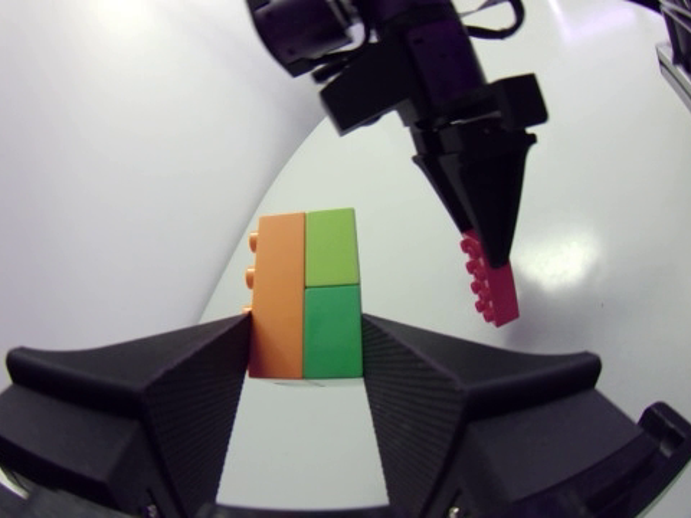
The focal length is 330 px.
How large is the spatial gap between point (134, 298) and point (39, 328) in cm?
22.5

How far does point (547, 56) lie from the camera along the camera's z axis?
0.353m

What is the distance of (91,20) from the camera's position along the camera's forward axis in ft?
1.591

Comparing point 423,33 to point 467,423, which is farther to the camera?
point 423,33

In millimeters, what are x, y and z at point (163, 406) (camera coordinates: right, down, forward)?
(-26, 23, 40)

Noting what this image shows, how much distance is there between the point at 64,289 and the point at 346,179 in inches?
23.31

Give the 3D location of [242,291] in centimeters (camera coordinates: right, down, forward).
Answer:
(-19.2, 6.3, 59.4)

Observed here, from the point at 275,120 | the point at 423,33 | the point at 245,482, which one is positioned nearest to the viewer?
the point at 423,33

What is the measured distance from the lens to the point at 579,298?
8.13 inches

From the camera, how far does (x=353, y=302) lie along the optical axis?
0.344ft

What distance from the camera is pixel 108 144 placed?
550 mm

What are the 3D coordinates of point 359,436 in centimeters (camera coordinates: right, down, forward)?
(1.7, 16.3, 27.0)

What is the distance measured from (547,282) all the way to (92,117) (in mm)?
850

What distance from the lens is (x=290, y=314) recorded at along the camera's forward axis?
105 millimetres

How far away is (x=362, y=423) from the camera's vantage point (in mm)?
277

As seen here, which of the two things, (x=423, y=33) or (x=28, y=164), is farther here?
(x=28, y=164)

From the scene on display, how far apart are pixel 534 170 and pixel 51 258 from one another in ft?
2.590

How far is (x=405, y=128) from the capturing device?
526 millimetres

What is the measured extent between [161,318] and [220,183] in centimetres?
36.4

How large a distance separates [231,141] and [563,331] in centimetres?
84.1

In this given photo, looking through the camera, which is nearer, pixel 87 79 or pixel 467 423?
pixel 467 423

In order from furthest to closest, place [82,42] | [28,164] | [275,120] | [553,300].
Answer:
1. [275,120]
2. [82,42]
3. [28,164]
4. [553,300]

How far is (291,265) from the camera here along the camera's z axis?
0.111 meters
